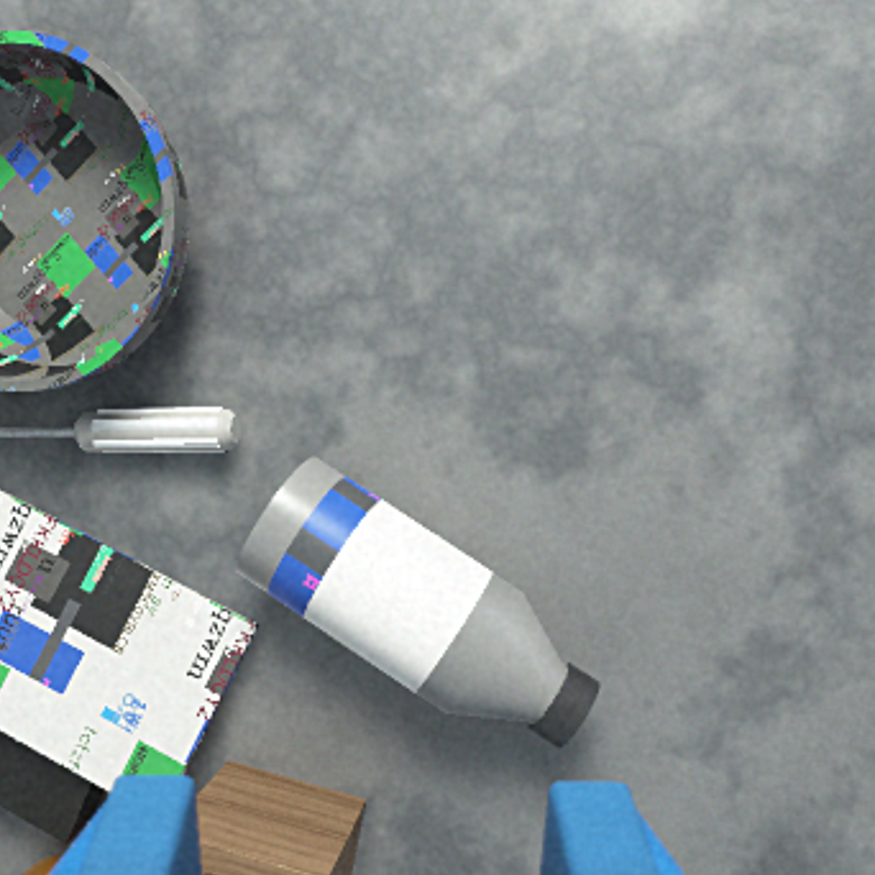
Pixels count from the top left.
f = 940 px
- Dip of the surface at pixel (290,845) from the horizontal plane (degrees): 90 deg
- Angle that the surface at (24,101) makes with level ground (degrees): 47 deg
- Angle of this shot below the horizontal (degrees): 80 deg
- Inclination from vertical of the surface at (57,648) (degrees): 74 deg
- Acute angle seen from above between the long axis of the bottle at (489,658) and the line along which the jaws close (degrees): 31 deg
